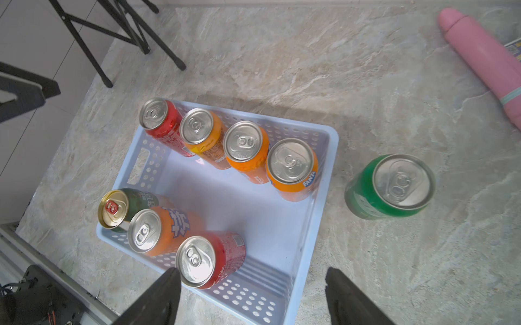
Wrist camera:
Wedging a spacer between the green aluminium soda can @ (391,190) and the orange can @ (247,140), should it be placed just left or right of the orange can @ (247,140) in the image?
Answer:
Right
When the orange can @ (247,140) is pulled away from the green aluminium soda can @ (391,190), which side of the orange can @ (247,140) goes last, left or right?
Answer:
Right
